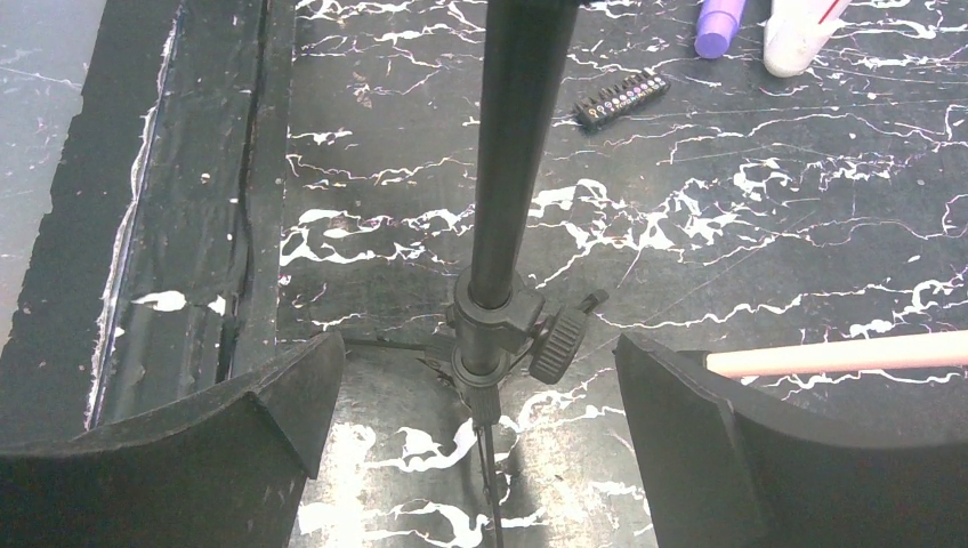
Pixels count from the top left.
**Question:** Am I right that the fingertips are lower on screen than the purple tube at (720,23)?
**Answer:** Yes.

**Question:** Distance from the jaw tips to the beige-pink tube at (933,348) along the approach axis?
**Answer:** About 0.019 m.

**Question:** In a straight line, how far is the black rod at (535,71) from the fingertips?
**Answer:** About 0.082 m.

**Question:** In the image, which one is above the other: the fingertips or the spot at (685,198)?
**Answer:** The spot at (685,198).

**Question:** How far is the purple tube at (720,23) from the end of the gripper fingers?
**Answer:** About 0.357 m.

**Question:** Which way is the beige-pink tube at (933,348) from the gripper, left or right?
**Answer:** Right.

